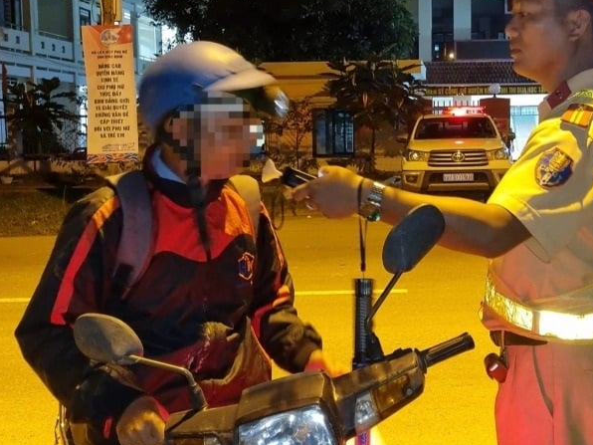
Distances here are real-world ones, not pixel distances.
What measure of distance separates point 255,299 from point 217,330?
28cm

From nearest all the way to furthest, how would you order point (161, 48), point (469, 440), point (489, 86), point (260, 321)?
point (260, 321) → point (469, 440) → point (489, 86) → point (161, 48)

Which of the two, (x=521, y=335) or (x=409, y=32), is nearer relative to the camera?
(x=521, y=335)

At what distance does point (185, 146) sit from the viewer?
6.53 ft

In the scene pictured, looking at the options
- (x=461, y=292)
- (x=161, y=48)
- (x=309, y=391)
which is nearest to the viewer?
(x=309, y=391)

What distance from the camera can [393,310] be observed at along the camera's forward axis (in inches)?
282

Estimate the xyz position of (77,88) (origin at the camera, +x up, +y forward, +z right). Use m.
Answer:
(5.32, 35.40, -8.60)

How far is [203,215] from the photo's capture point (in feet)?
6.71

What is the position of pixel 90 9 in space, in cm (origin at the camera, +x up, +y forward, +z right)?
(871, 3644, -837)

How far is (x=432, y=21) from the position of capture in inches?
1674

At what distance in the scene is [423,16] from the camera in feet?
131

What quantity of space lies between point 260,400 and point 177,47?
87 cm

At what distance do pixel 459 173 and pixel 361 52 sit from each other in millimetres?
18787

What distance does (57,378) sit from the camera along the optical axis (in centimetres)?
193

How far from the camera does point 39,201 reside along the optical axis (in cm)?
1696

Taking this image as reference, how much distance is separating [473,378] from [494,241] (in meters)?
3.53

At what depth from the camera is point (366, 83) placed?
21.5 m

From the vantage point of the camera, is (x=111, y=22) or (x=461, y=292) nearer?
(x=461, y=292)

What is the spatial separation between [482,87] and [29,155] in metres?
13.0

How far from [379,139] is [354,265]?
13.4 m

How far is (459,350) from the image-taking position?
1.74 metres

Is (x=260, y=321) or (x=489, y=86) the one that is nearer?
(x=260, y=321)

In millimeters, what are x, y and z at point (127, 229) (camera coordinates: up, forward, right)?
(-14, 1959, -365)
